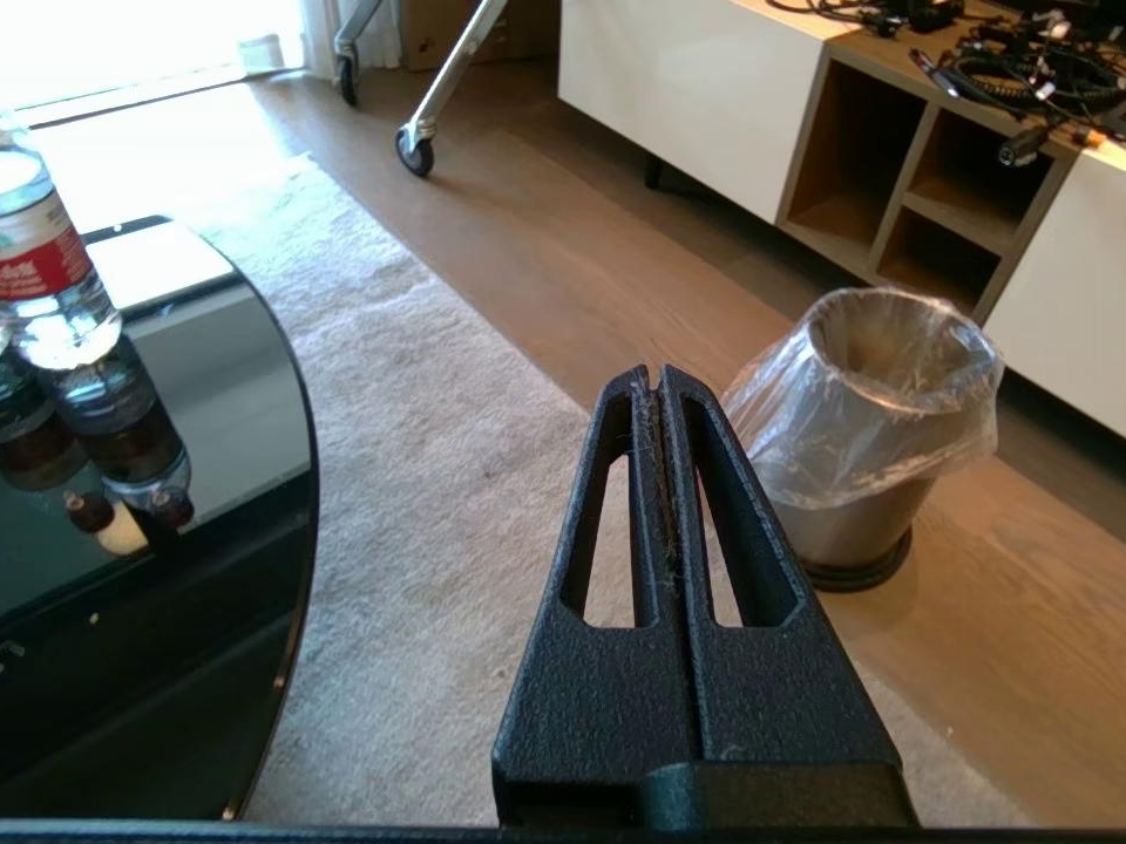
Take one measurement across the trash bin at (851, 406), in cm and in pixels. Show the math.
Real span ≈ 23.5 cm
Endpoints: (786, 334), (928, 492)
Apparent span = √((928 − 786)² + (492 − 334)²) = 212 px
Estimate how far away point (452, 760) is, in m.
0.780
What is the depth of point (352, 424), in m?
1.086
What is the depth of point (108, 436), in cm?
46.5
